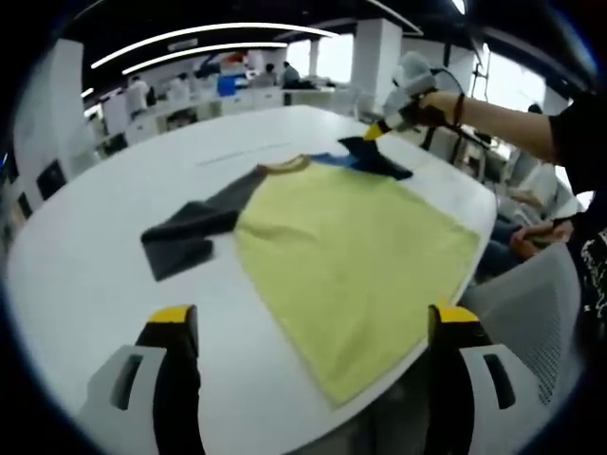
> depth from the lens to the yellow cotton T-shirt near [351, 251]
10.4 in
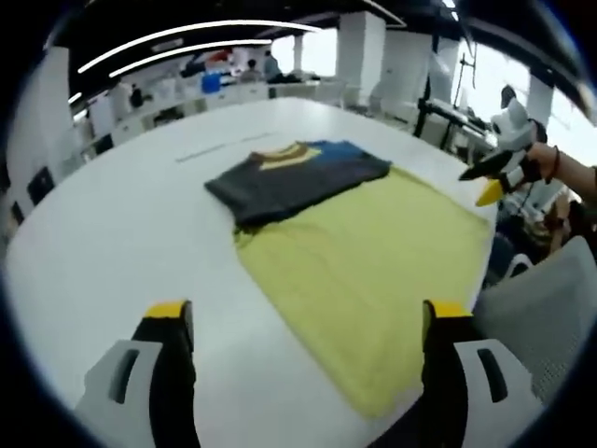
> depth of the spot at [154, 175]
13.2 in
